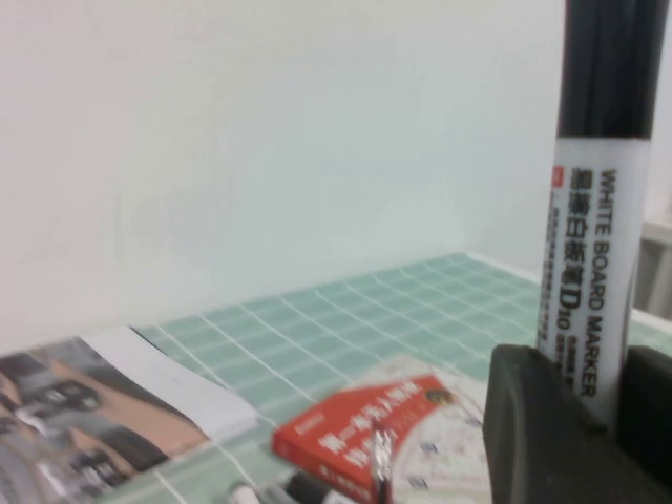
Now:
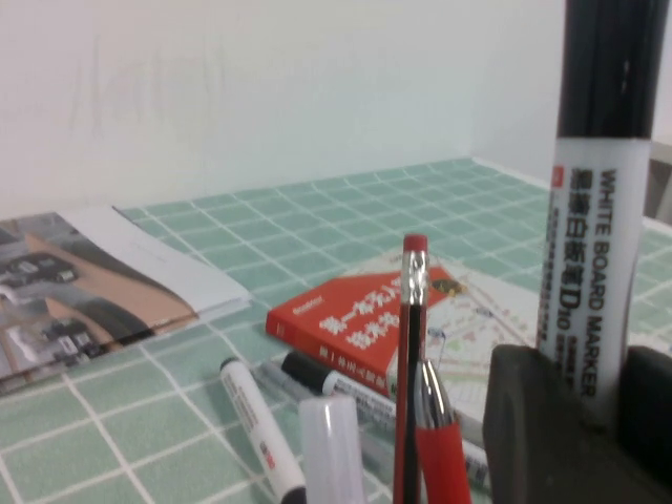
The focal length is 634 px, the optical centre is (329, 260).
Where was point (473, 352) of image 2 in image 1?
[462, 465]
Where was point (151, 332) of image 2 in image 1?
[166, 457]
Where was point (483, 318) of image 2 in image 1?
[472, 429]
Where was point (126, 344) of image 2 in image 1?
[144, 471]
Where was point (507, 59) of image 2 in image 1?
[491, 162]
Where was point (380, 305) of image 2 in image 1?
[377, 419]
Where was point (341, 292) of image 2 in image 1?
[341, 407]
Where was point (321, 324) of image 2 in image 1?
[322, 443]
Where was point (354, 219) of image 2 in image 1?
[354, 326]
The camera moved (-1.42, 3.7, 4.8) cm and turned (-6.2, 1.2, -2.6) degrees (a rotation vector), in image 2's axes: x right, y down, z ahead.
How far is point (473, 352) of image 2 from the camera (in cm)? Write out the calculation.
In image 1: (462, 465)
Lens distortion: small
Corrected for the turn = (462, 465) rotated by (6.2, -1.2, 2.6) degrees = (437, 396)
Parallax in y = 396 - 352 = 44 px
Pixels from centre = 396 - 260 = 136 px
Depth = (focal length * move down - pixels from centre * move ahead) / parallax = (634 * 3.7 - 136 * 4.8) / 44 = (2345.8 - 652.8) / 44 = 1693 / 44 = 38.5 cm
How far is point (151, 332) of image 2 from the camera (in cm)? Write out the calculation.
In image 1: (166, 457)
Lens distortion: small
Corrected for the turn = (166, 457) rotated by (6.2, -1.2, 2.6) degrees = (149, 377)
Parallax in y = 377 - 332 = 45 px
Pixels from centre = 377 - 260 = 117 px
Depth = (focal length * move down - pixels from centre * move ahead) / parallax = (634 * 3.7 - 117 * 4.8) / 45 = (2345.8 - 561.6) / 45 = 1784.2 / 45 = 39.6 cm
